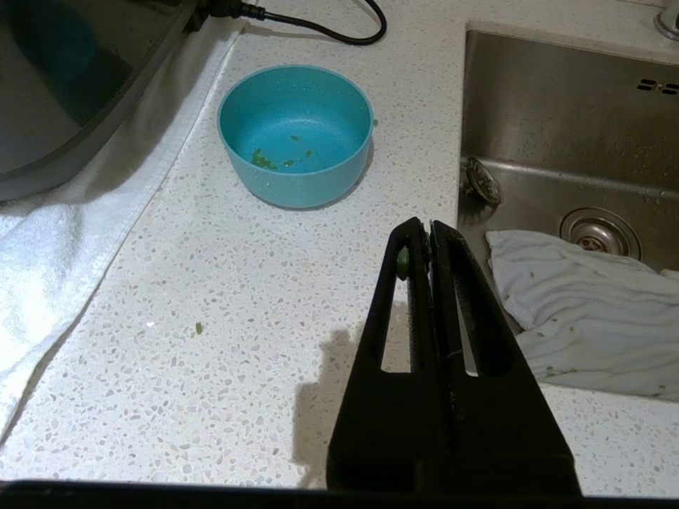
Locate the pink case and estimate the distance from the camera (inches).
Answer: Pink case not found
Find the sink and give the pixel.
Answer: (636, 128)
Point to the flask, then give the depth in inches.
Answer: Not found
